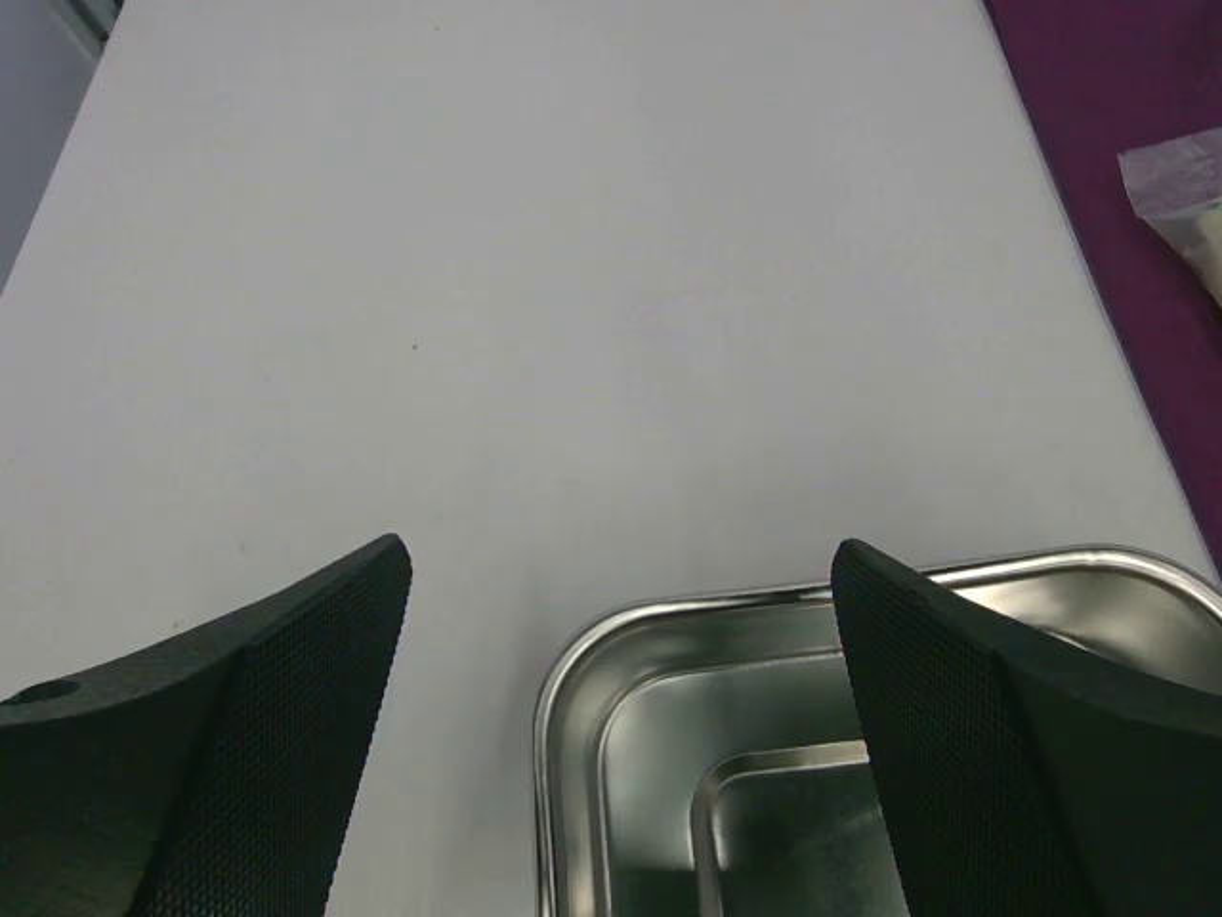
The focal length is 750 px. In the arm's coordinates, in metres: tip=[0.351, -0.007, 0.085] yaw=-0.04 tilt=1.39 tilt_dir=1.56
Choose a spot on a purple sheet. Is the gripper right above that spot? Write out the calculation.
Purple sheet: pixel (1114, 75)
Where the gripper would land: (639, 620)
Gap right in the picture ≈ 0.187 m
Gap up in the picture ≈ 0.225 m
Picture right, in the arm's axes = (cos(yaw), sin(yaw)) = (cos(-0.04), sin(-0.04)) = (0.999, -0.040)
Picture up, in the arm's axes = (-sin(yaw), cos(yaw)) = (0.040, 0.999)
Move = gap right · picture right + gap up · picture up = 0.187 · (0.999, -0.040) + 0.225 · (0.040, 0.999) = (0.196, 0.217) m
Target = tip + move = (0.351, -0.007) + (0.196, 0.217) = (0.547, 0.210) m
Distance to move = √(0.196² + 0.217²) = 0.292 m
Lined up (within 0.02 m)? 0.292 ≥ 0.02, so no
